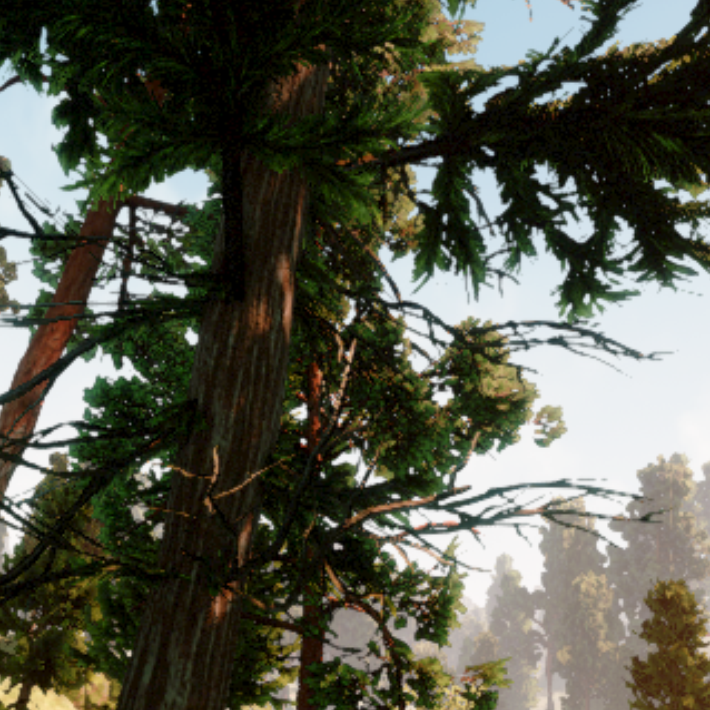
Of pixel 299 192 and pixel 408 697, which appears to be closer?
pixel 299 192

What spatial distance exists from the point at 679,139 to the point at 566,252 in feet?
8.02

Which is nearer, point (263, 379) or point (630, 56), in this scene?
point (263, 379)

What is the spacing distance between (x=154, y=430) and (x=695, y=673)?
39012mm

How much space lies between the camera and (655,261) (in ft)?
46.6

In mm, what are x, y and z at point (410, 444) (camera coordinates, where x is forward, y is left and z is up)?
(16406, -1197, -2133)

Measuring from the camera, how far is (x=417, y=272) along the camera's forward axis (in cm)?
1325

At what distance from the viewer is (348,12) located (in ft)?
28.7

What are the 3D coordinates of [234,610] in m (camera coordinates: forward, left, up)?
(8.82, 1.59, -3.38)

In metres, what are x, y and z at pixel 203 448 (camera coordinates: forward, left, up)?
(9.47, 2.09, -1.30)

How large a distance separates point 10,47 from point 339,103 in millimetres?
8269

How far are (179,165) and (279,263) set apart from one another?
7.06ft

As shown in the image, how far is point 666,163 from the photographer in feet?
41.4

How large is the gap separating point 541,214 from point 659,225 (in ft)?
6.93

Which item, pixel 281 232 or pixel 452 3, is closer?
pixel 281 232

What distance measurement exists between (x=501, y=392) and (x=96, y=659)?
15.5 metres

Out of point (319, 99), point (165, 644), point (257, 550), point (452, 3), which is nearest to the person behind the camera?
point (165, 644)

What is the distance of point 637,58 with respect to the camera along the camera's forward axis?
36.8 ft

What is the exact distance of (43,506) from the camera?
2939 centimetres

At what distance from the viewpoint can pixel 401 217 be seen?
20.8 meters

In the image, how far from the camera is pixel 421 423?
1480 cm

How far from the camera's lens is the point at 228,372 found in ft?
32.6

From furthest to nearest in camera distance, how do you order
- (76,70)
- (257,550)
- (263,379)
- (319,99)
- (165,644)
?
1. (257,550)
2. (319,99)
3. (263,379)
4. (76,70)
5. (165,644)
